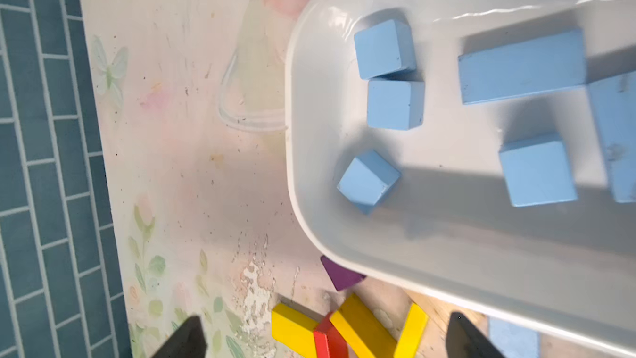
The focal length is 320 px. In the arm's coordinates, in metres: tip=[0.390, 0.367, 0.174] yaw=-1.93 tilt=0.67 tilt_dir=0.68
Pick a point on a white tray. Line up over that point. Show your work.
White tray: at (295, 145)
Spot straight below the gripper: (446, 195)
Gap right in the image ~ -0.085 m
Gap up in the image ~ 0.032 m
Image right, in the arm's axes = (cos(yaw), sin(yaw)) = (cos(-1.93), sin(-1.93)) = (-0.352, -0.936)
Image up, in the arm's axes = (-sin(yaw), cos(yaw)) = (0.936, -0.352)
Move = gap right * image right + gap up * image up = -0.085 * (-0.352, -0.936) + 0.032 * (0.936, -0.352) = (0.060, 0.068) m
Goal = tip + move = (0.390, 0.367) + (0.060, 0.068) = (0.450, 0.435) m
Distance to move = sqrt(0.060**2 + 0.068**2) = 0.091 m
Lined up to begin with (within 0.02 m)? 0.091 >= 0.02, so no
